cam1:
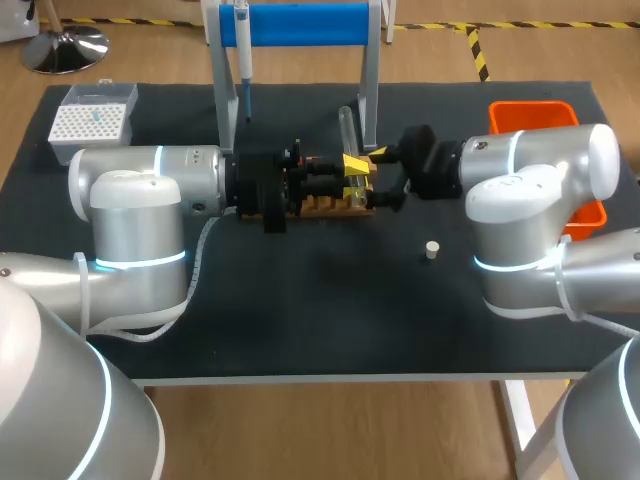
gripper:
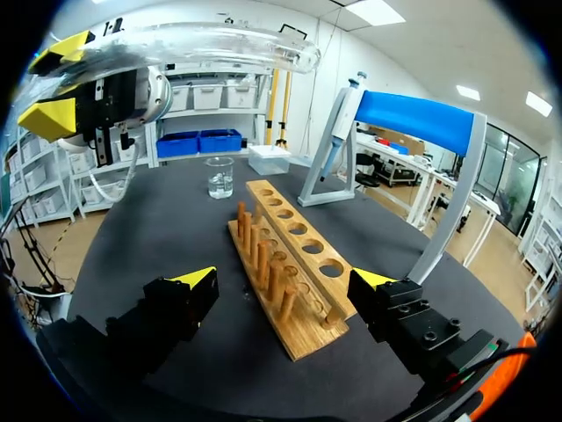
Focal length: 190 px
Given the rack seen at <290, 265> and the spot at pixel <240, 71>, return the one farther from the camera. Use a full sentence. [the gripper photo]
When the rack seen at <290, 265> and the spot at pixel <240, 71> are compared by camera distance, the farther is the spot at pixel <240, 71>.
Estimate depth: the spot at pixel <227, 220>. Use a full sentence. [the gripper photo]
The spot at pixel <227, 220> is at a depth of 0.342 m.
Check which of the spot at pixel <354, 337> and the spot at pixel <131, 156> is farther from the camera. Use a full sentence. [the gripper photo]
Measured from the camera, the farther of the spot at pixel <354, 337> and the spot at pixel <131, 156> is the spot at pixel <131, 156>.
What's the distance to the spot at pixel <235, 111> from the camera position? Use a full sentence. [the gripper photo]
From the lens, the spot at pixel <235, 111> is about 1.532 m away.
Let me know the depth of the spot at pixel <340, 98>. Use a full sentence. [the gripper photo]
In camera coordinates, the spot at pixel <340, 98> has a depth of 0.326 m.
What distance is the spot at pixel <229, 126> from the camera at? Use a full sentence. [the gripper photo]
The spot at pixel <229, 126> lies at roughly 2.092 m from the camera.
